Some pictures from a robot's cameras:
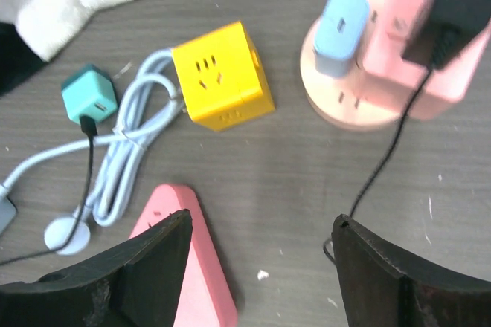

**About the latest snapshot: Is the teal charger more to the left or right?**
Left.

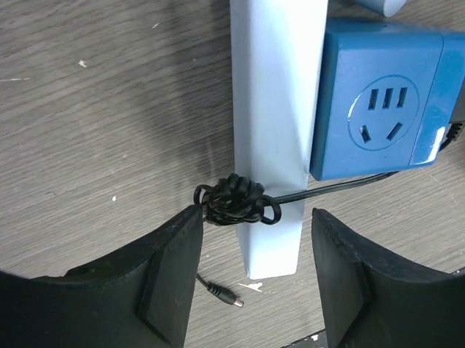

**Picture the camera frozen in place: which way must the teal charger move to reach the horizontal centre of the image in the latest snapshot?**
Left.

